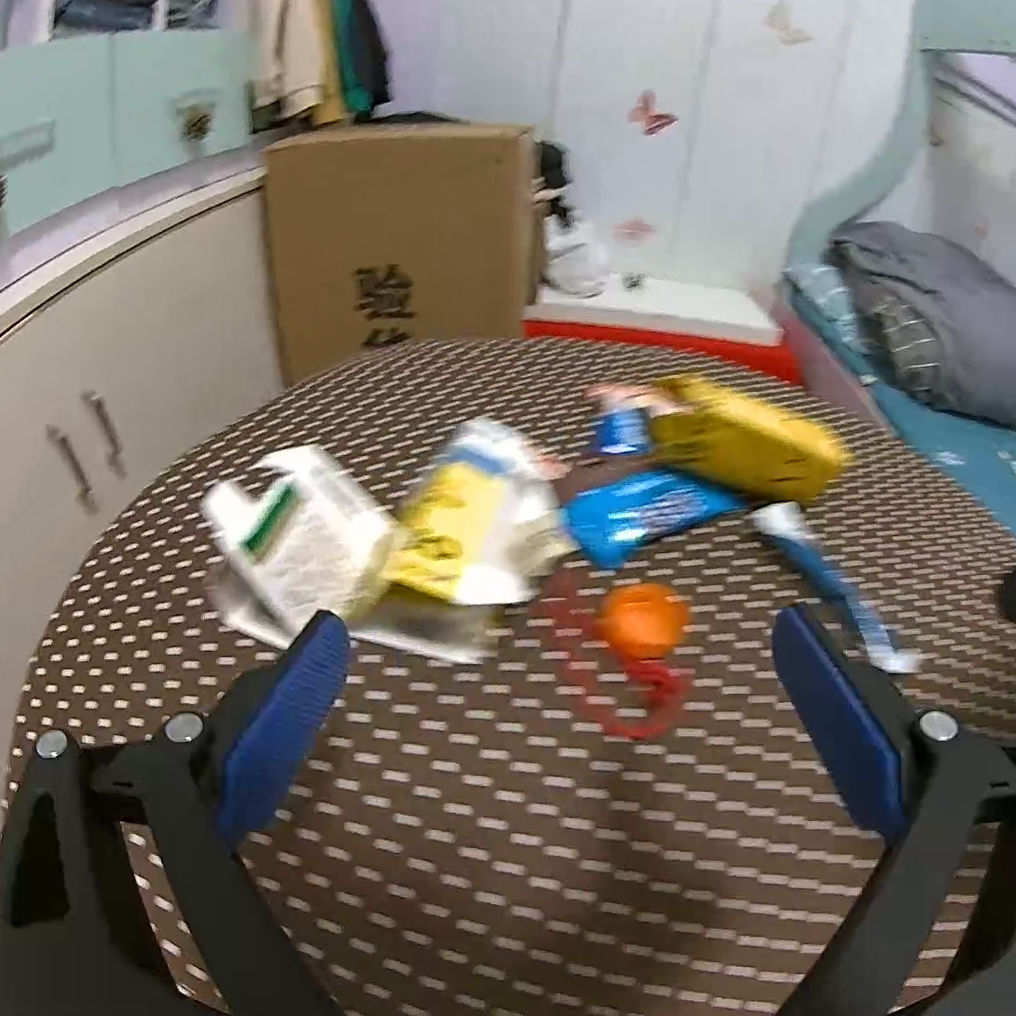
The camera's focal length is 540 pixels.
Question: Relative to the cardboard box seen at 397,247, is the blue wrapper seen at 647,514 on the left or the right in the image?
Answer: Right

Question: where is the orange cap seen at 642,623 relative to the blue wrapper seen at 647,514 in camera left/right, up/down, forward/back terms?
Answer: 0.007 metres to the left, then 0.039 metres down, then 0.039 metres back

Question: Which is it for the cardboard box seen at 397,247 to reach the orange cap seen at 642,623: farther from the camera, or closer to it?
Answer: Closer

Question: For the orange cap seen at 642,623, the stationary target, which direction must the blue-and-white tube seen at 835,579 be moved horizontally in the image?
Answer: Left

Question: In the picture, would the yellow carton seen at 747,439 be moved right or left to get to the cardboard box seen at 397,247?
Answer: Left

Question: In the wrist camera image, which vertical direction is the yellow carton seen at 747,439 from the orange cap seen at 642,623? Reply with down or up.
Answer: Up

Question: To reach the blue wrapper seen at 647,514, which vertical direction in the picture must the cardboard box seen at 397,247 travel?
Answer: Down

